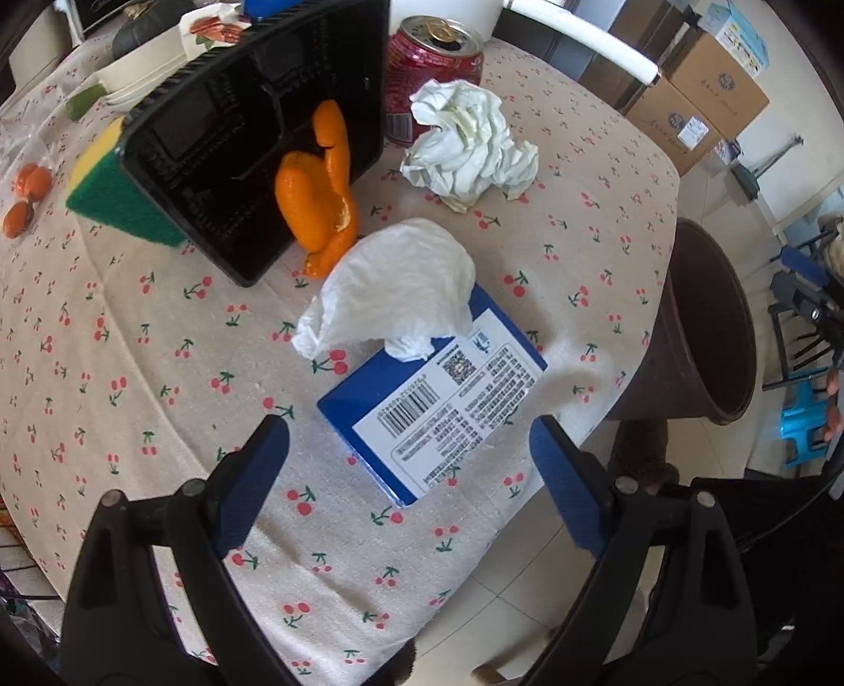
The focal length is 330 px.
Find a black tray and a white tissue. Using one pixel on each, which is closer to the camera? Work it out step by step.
Black tray: pixel (203, 146), depth ≈ 7.8 cm
White tissue: pixel (402, 286), depth ≈ 12.5 cm
Depths: 7.8 < 12.5
Closer to the camera: black tray
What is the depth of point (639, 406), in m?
0.32
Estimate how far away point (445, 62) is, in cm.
12.4
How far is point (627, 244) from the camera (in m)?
0.19
